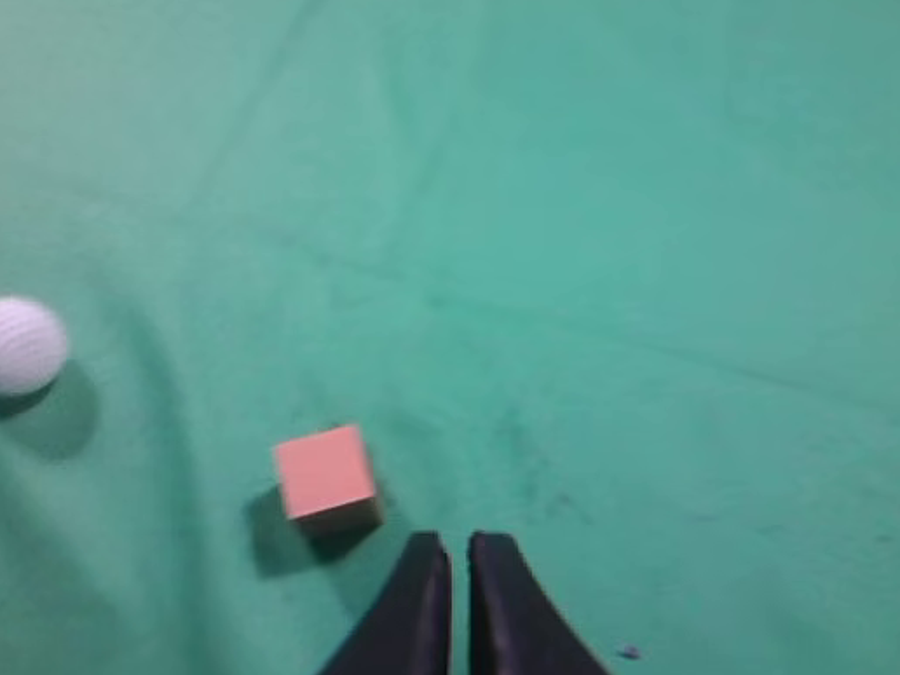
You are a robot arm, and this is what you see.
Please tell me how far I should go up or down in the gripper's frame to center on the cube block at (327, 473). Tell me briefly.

It's 3.7in down.

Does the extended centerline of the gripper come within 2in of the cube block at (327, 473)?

no

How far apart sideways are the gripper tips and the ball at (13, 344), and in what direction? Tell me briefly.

Roughly 6.6in to the left.

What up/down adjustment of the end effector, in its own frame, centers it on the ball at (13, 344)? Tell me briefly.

Move the gripper 2.4in down.

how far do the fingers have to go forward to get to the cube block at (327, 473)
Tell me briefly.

Roughly 6.5in.

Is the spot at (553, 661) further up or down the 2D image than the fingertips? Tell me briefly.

In the 2D image, the spot at (553, 661) appears further down.

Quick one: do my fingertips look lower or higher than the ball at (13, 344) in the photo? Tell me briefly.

The fingertips are lower in the photo.

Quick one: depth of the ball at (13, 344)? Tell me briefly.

I'd estimate 13.2in.

